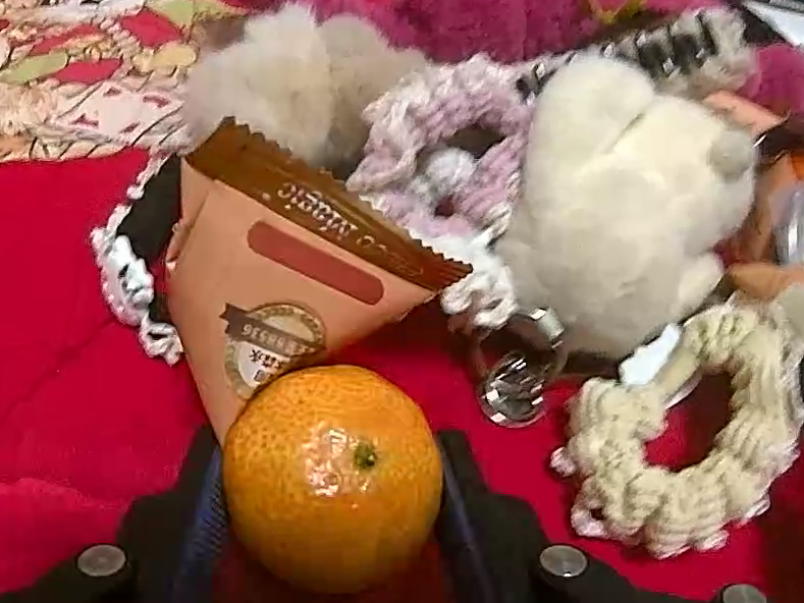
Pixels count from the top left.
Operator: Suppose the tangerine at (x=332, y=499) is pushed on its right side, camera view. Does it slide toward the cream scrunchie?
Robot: no
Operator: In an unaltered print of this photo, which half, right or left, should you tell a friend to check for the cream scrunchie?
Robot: right
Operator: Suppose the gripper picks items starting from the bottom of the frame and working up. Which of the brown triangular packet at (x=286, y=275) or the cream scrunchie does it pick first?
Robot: the cream scrunchie
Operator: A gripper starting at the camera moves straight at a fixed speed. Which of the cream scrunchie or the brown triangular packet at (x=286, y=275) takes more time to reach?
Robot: the cream scrunchie
